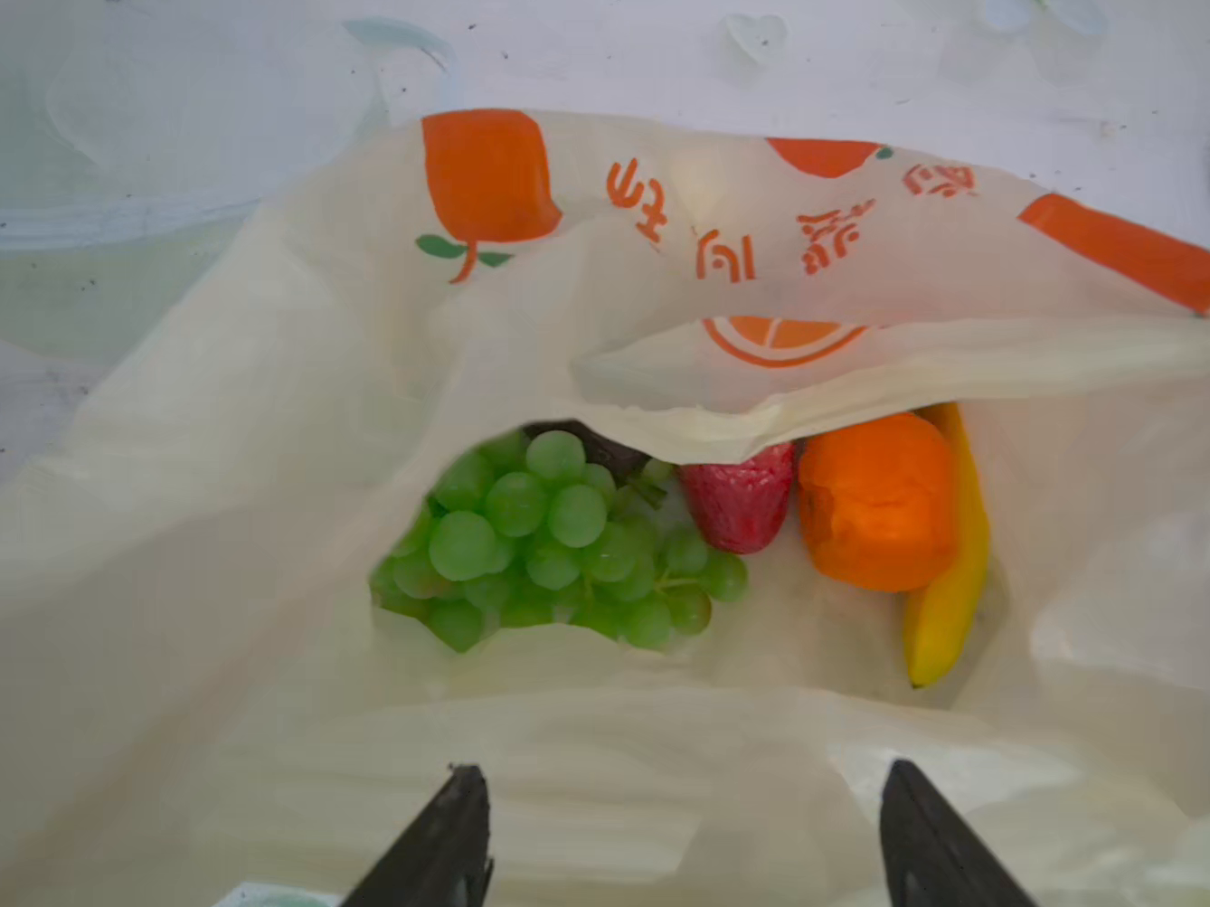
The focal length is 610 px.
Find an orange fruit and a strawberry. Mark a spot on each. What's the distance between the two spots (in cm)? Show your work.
Orange fruit: pixel (876, 469), depth ≈ 21.5 cm
Strawberry: pixel (738, 496), depth ≈ 22.7 cm
Gap in the image plane ≈ 4.9 cm
Depth gap = 22.7 − 21.5 = 1.2 cm
Distance = √(gap in the image plane² + depth gap²) = √(4.9² + 1.2²) = 5.0 cm
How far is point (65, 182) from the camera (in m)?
0.26
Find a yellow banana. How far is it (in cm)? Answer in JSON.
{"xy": [942, 605], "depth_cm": 22.7}
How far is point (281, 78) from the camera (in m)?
0.29
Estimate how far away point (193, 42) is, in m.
0.29
